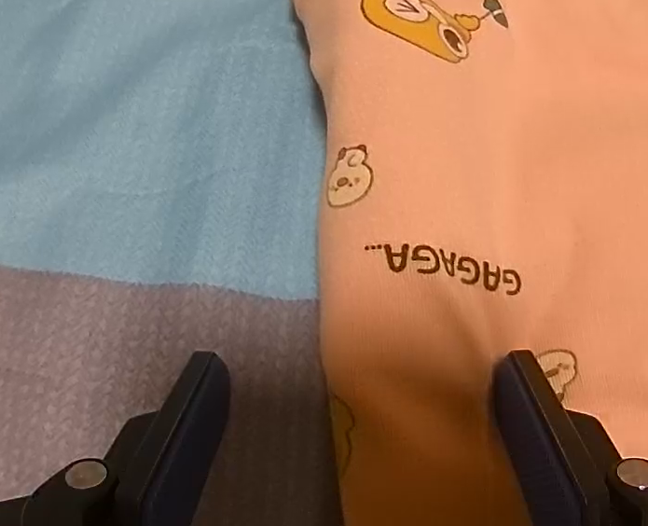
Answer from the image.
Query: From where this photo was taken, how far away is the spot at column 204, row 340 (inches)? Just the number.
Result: 5
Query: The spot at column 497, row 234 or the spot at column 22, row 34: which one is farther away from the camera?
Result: spot at column 22, row 34
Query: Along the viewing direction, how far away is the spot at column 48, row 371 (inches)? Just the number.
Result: 5
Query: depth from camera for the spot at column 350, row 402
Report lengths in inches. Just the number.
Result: 4
